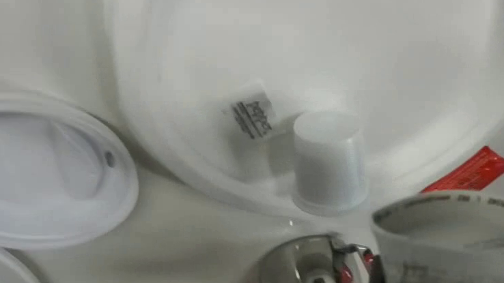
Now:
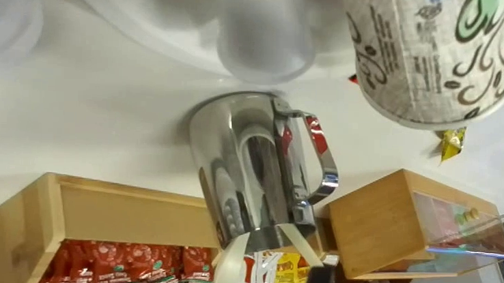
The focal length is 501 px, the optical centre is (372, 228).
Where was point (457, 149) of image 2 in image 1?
out of view
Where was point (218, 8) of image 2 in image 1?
[272, 162]
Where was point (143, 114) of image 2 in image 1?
[219, 267]
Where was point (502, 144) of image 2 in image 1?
out of view
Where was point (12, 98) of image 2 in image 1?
[114, 264]
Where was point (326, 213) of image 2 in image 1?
out of view
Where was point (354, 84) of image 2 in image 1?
hidden
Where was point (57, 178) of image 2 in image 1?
out of view
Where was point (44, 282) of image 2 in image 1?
out of view
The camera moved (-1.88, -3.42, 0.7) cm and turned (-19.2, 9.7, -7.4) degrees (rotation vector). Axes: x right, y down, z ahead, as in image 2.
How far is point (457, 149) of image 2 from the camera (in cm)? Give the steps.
Match in image 1: out of view, so can't triangulate
Depth by eye ≈ 48.1 cm
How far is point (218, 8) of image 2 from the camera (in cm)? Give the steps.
Match in image 1: (272, 162)
Lens distortion: small
With the camera's turn undone = (272, 162) rotated by (19.2, -9.7, 7.4) degrees = (185, -54)
Disparity in y = -54 − 8 = -62 px
Pixels from centre = -54 − 228 = -282 px
Depth = (focal length × move down − pixels from centre × move ahead) ÷ disparity = (501 × (-3.42) − (-282) × 0.7) ÷ (-62) = (-1713.42 − (-197.4)) ÷ (-62) = -1516.02 ÷ (-62) = 24.5 cm
